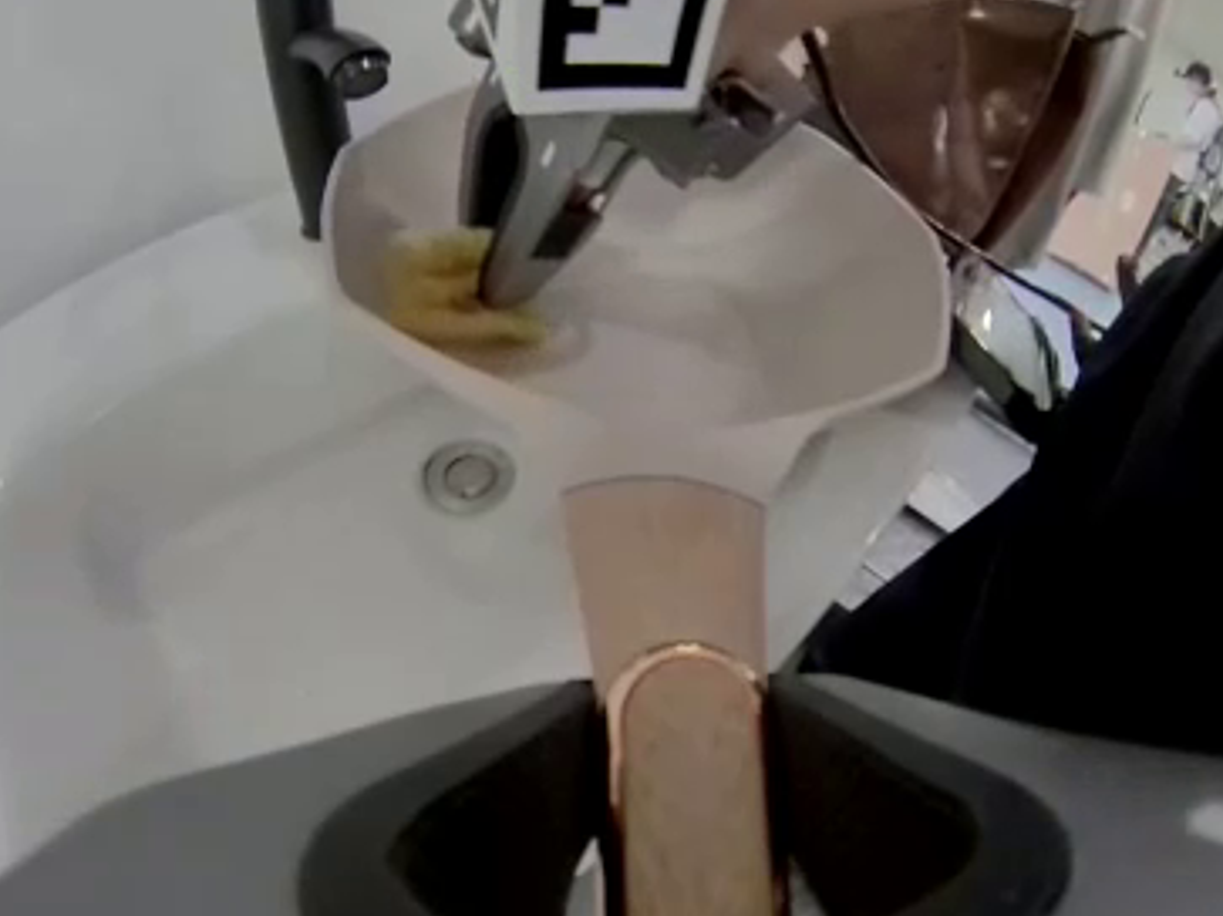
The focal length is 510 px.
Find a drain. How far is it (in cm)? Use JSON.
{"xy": [466, 476], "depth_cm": 29.3}
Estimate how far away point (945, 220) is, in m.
0.467
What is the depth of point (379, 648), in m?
0.223
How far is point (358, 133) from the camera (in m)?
0.322
